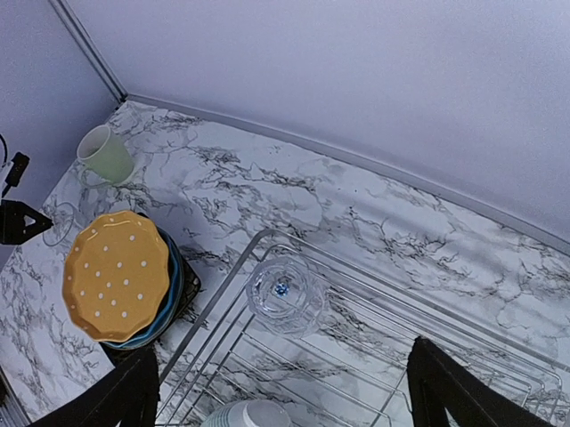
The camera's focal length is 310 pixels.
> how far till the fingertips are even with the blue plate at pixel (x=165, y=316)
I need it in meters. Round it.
0.21 m.
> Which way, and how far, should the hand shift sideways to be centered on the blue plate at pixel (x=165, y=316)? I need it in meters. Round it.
0.15 m to the left.
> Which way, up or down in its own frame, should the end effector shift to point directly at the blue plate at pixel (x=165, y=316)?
Down.
